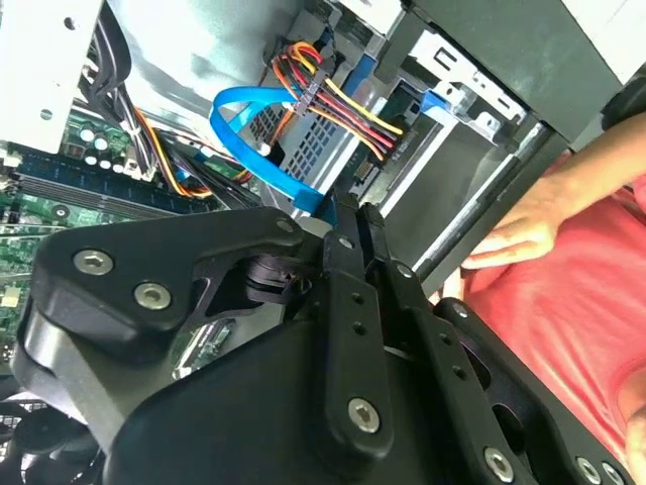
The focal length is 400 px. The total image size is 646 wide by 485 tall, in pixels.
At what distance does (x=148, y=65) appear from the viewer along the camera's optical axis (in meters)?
0.277

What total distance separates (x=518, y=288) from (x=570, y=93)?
572mm

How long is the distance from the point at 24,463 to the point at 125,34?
12.46 inches

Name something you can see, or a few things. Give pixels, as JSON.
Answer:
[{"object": "looped blue data cable", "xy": [251, 148]}]

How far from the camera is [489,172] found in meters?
0.224

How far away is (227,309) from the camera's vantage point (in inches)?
4.11

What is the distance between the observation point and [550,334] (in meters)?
0.636

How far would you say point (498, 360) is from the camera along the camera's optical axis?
0.102 meters

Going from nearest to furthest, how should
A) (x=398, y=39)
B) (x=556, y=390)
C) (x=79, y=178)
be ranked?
(x=398, y=39) < (x=79, y=178) < (x=556, y=390)

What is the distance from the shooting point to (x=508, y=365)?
10.1 centimetres

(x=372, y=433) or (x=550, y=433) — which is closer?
(x=372, y=433)

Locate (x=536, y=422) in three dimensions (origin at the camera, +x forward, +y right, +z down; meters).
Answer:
(0.089, 0.048, 0.041)

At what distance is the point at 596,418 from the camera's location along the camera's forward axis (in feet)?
1.912

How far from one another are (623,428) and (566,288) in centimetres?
20.5

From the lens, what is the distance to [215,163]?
28.3cm

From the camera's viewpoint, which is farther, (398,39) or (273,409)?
(398,39)

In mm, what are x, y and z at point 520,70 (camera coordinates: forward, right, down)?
(173, 87, -74)

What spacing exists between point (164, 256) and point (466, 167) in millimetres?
208
